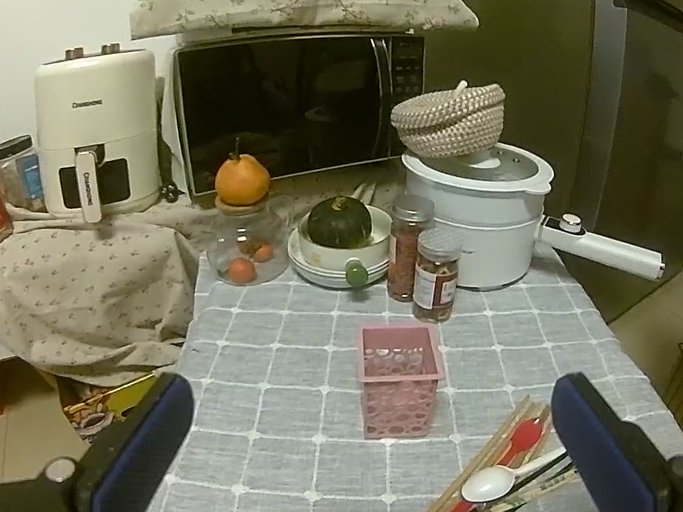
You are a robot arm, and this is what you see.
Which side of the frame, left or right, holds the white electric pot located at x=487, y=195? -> right
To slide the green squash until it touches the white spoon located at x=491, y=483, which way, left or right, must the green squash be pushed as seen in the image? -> right
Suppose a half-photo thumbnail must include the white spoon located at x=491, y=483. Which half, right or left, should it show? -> right
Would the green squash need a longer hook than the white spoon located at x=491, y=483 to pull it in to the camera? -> yes
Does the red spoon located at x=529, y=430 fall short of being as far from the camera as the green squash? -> yes
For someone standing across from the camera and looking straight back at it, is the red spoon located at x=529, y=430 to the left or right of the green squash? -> left
